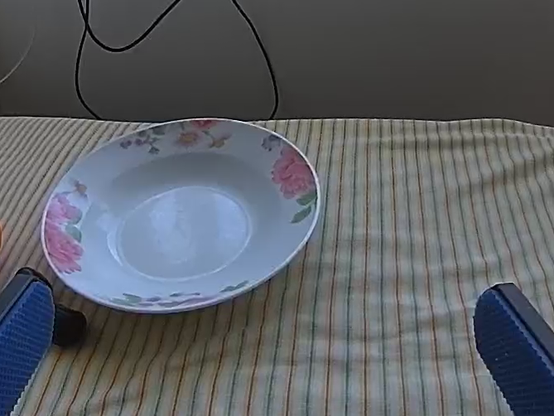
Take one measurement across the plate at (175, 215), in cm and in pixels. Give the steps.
Physical span ≈ 17.3 cm
Edge pixels: (42, 243), (320, 188)
Span in pixels = √((320 - 42)² + (243 - 188)²) = 283 px
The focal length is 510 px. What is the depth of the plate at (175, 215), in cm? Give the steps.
Distance = focal length × physical span / span in pixels = 510 × 17.3 / 283 = 31.2 cm
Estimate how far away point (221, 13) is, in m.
0.571
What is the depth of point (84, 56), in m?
0.625
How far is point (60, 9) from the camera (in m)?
0.591
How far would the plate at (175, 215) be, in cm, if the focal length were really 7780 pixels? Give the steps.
Distance = focal length × physical span / span in pixels = 7780 × 17.3 / 283 = 475.6 cm
